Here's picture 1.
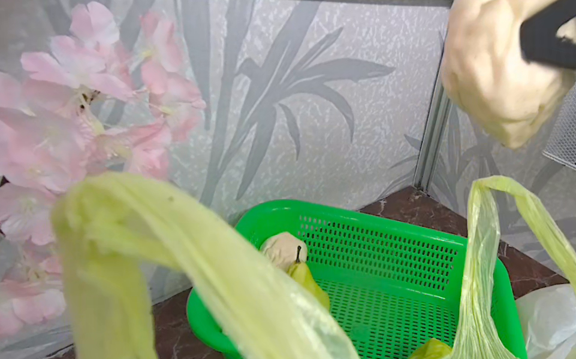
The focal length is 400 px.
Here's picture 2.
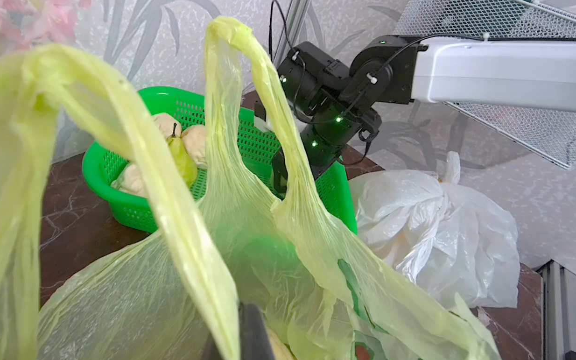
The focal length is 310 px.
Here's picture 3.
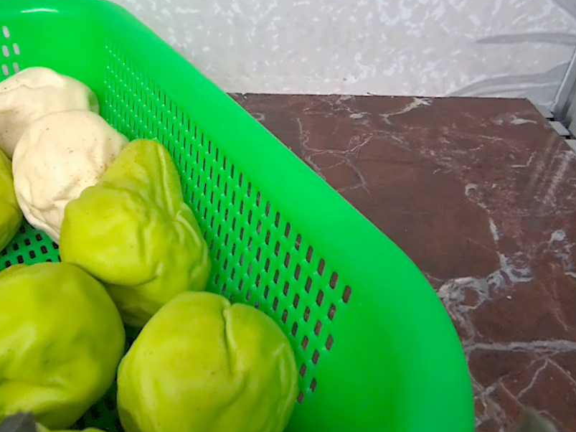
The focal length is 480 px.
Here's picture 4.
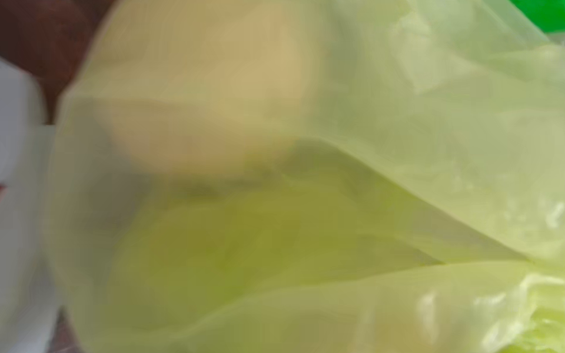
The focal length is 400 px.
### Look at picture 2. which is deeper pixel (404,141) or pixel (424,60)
Pixel (404,141)

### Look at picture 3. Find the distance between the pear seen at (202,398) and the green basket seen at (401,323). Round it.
About 6 cm

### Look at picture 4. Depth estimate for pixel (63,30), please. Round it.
About 15 cm

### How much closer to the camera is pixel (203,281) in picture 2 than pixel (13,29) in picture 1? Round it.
35 cm

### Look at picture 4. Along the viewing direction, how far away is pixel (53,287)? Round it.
About 14 cm

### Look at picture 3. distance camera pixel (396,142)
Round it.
About 40 cm

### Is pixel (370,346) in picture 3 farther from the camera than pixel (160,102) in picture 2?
No

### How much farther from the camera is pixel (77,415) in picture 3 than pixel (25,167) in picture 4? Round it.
5 cm

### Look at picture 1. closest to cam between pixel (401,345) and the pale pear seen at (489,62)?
The pale pear seen at (489,62)

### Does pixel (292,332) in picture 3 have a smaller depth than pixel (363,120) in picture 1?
Yes

